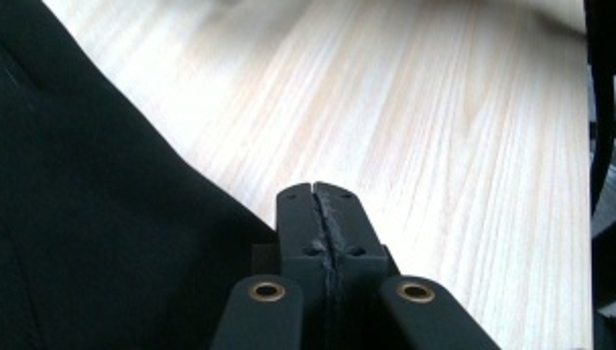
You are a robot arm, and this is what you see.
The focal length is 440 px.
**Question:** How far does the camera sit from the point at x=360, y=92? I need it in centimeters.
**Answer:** 18.9

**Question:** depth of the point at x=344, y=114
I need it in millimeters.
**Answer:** 179

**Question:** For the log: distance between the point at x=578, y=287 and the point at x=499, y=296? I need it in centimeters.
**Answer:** 4.1

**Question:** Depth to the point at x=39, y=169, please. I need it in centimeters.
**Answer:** 10.3

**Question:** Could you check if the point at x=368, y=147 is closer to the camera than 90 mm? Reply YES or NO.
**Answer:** NO

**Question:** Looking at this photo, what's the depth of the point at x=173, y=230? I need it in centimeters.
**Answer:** 11.1

